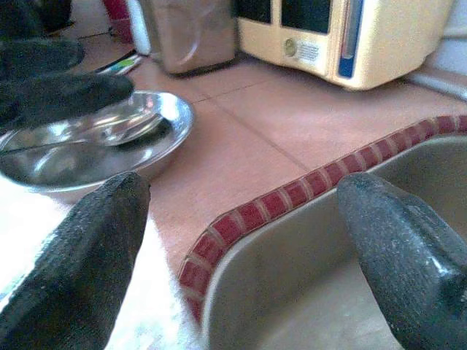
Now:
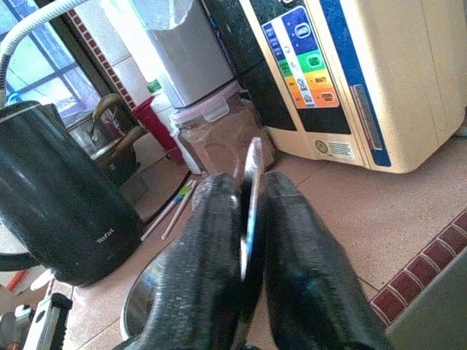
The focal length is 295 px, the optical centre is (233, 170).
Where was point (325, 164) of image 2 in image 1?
[286, 73]
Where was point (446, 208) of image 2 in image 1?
[385, 126]
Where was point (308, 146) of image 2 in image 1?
[276, 46]
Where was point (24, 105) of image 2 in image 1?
out of view
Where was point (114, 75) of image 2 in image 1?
out of view
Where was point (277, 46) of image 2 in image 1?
out of view
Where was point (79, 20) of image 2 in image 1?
out of view
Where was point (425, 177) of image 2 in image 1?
[373, 102]
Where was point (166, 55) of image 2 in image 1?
out of view
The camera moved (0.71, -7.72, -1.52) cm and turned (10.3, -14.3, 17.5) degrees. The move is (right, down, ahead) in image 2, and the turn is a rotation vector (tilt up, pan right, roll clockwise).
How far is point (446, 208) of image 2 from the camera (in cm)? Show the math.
In image 1: (385, 126)
Lens distortion: small
With the camera's turn undone = (385, 126) rotated by (-10.3, 14.3, -17.5) degrees = (470, 114)
Shift in y = 114 - 208 = -94 px
Pixels from centre = 114 - 170 = -56 px
Depth = (focal length · move down - pixels from centre · move ahead) / shift = (295 · (-7.72) - (-56) · (-1.52)) / (-94) = (-2277.4 - 85.12) / (-94) = -2362.52 / (-94) = 25.1 cm
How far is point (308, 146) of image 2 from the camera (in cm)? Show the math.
In image 1: (276, 46)
Lens distortion: small
With the camera's turn undone = (276, 46) rotated by (-10.3, 14.3, -17.5) degrees = (317, 81)
Shift in y = 81 - 146 = -65 px
Pixels from centre = 81 - 170 = -89 px
Depth = (focal length · move down - pixels from centre · move ahead) / shift = (295 · (-7.72) - (-89) · (-1.52)) / (-65) = (-2277.4 - 135.28) / (-65) = -2412.68 / (-65) = 37.1 cm
